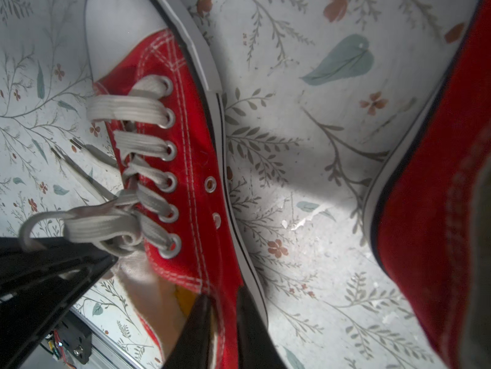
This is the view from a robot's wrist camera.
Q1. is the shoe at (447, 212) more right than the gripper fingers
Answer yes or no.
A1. Yes

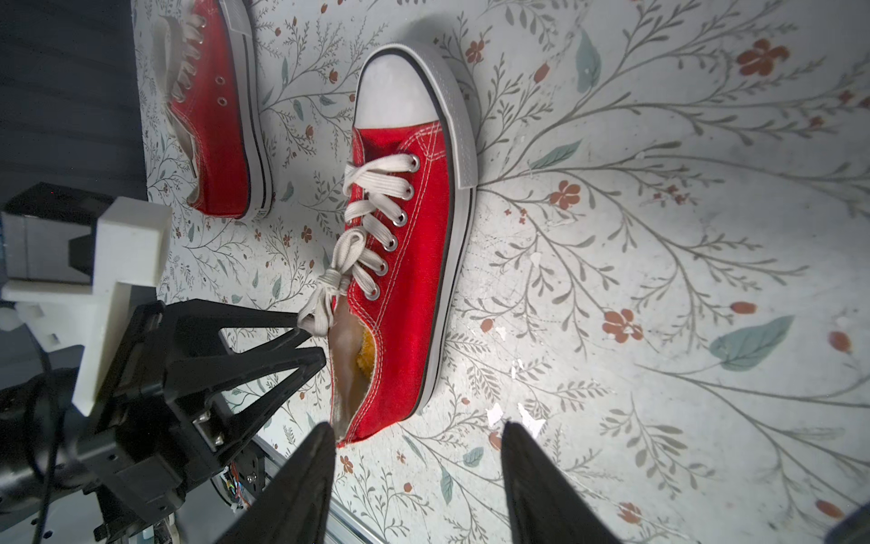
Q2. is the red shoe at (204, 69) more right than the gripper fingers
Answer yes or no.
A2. No

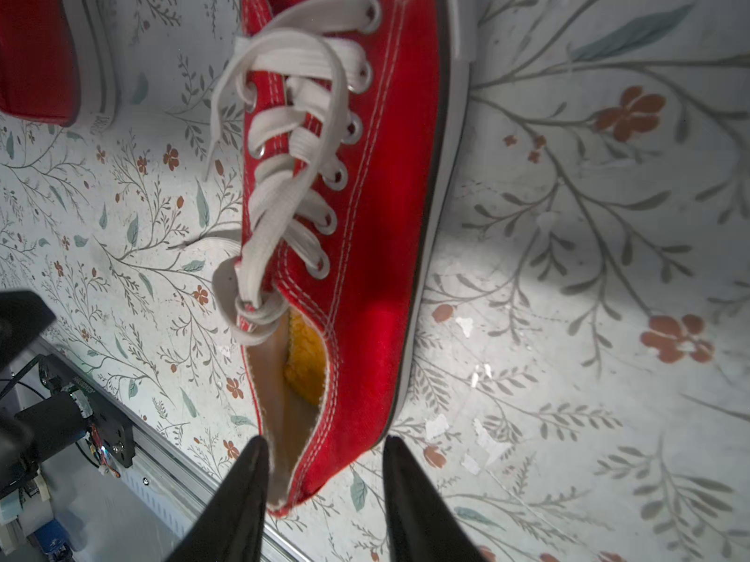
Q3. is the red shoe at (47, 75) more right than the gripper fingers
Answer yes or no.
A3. No

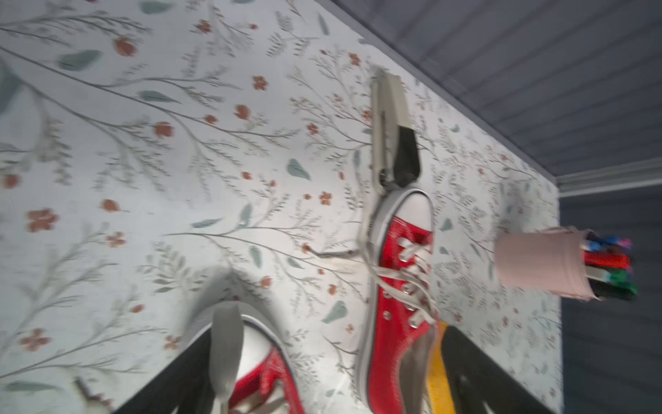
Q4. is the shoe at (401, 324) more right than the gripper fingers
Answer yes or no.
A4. Yes

